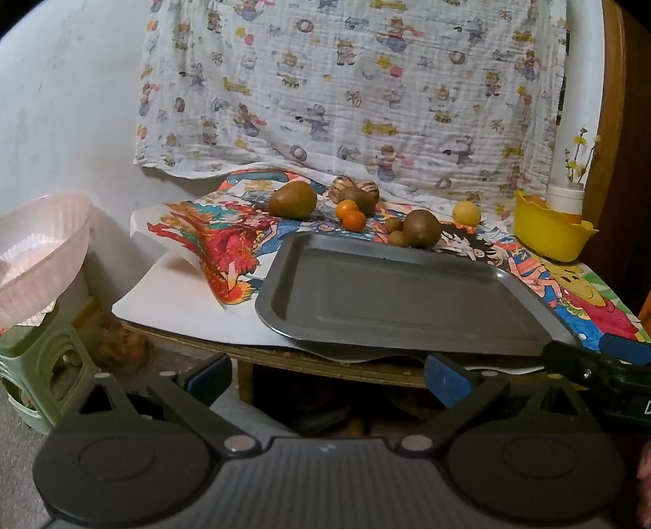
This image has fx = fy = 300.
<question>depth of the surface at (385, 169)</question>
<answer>57.8 centimeters</answer>
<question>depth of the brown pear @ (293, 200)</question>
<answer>40.3 centimeters</answer>
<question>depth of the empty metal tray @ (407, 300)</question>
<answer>27.8 centimeters</answer>
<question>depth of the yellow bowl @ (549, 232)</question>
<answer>45.9 centimeters</answer>
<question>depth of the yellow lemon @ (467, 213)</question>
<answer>53.1 centimeters</answer>
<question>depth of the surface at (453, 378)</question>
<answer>10.4 centimeters</answer>
